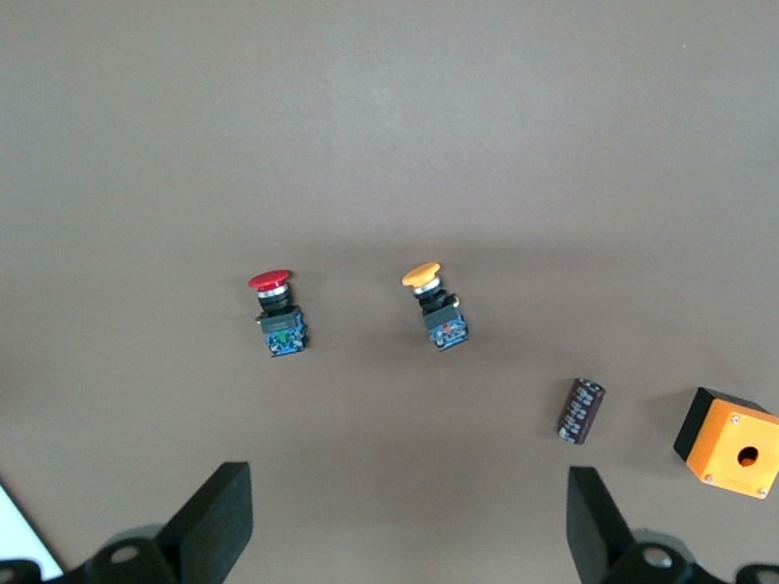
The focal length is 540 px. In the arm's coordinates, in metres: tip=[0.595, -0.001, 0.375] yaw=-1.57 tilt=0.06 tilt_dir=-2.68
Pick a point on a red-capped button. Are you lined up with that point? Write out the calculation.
Red-capped button: pixel (265, 281)
Going straight down, the gripper lands at: (424, 283)
Error right in the image ≈ -0.147 m
Error up in the image ≈ 0.003 m
Image right, in the arm's axes = (cos(yaw), sin(yaw)) = (cos(-1.57), sin(-1.57)) = (0.001, -1.000)
Image up, in the arm's axes = (-sin(yaw), cos(yaw)) = (1.000, 0.001)
Move = error right · image right + error up · image up = -0.147 · (0.001, -1.000) + 0.003 · (1.000, 0.001) = (0.003, 0.147) m
Goal = tip + move = (0.595, -0.001) + (0.003, 0.147) = (0.598, 0.146) m
Length of the move = √(0.003² + 0.147²) = 0.147 m
Lined up (within 0.02 m)? 0.147 ≥ 0.02, so no
